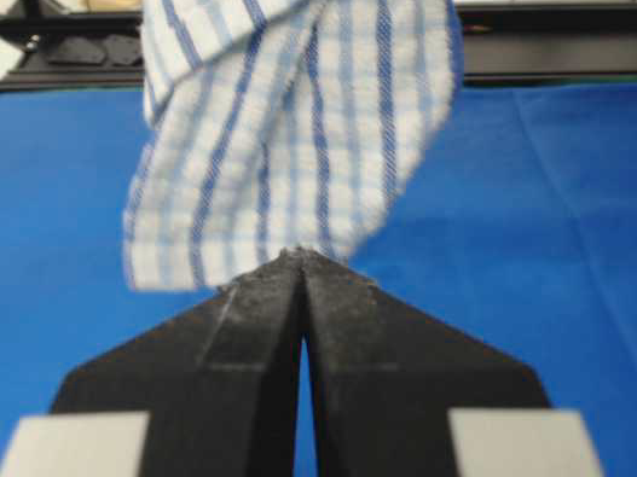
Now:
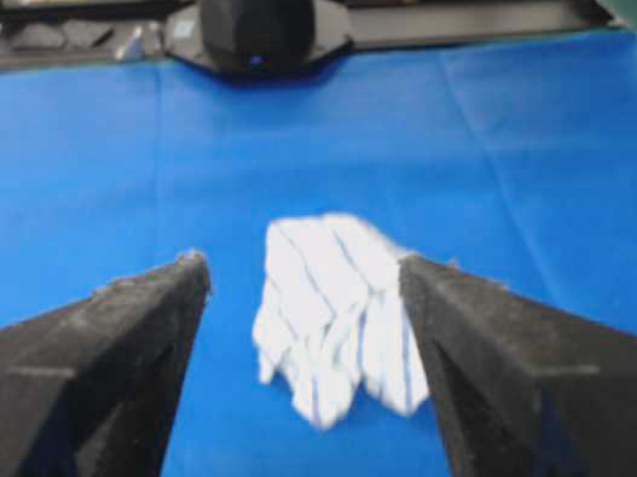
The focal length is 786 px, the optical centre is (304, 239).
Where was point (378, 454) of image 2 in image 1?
out of view
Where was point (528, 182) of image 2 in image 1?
[620, 257]
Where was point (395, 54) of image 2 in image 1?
[465, 92]
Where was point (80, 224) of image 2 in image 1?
[107, 277]
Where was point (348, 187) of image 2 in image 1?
[411, 251]
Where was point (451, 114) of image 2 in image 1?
[528, 166]
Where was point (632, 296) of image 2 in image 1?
out of view
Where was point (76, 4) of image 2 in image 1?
[120, 15]
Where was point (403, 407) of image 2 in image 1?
out of view
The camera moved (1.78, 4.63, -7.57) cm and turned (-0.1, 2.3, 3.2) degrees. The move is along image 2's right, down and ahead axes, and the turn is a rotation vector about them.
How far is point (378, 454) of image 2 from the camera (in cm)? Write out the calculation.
In image 1: out of view, so can't triangulate
Estimated depth ~ 44.1 cm
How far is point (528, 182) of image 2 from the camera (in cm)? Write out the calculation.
In image 1: (620, 257)
Lens distortion: small
With the camera's turn undone = (620, 257) rotated by (0.1, -2.3, -3.2) degrees = (584, 239)
Parallax in y = 239 - 182 = 57 px
Pixels from centre = 239 - 239 = 0 px
Depth = (focal length * move down - pixels from centre * move ahead) / parallax = (786 * 4.63 - 0 * (-7.57)) / 57 = (3639.18 - 0) / 57 = 3639.18 / 57 = 63.8 cm
